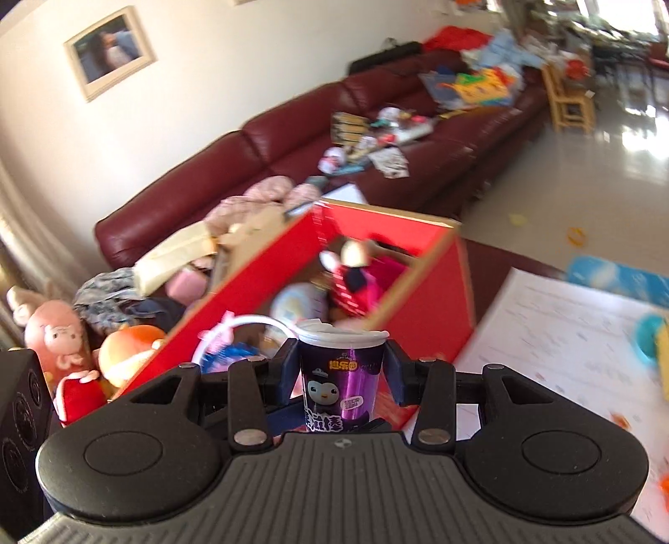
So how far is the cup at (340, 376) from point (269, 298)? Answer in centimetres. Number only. 38.6
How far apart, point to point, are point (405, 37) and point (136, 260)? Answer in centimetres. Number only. 240.6
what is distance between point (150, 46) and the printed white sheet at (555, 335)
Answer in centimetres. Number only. 201.1
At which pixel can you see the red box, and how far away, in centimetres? (417, 322), 33.6 centimetres
